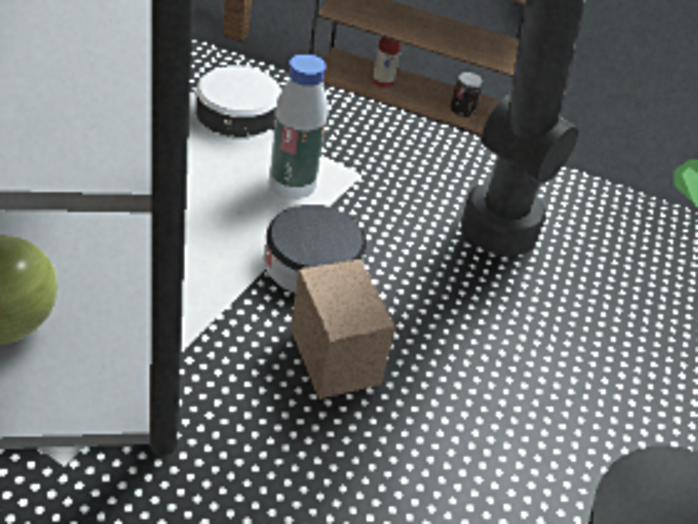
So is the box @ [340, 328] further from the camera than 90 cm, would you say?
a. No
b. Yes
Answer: a. No
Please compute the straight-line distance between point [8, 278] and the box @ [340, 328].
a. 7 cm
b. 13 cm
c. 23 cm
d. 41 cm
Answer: c. 23 cm
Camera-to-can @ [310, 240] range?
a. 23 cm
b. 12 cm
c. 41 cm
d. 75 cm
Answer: d. 75 cm
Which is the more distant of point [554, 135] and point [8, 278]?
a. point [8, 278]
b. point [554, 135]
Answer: b. point [554, 135]
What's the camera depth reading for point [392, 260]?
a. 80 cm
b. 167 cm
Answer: a. 80 cm
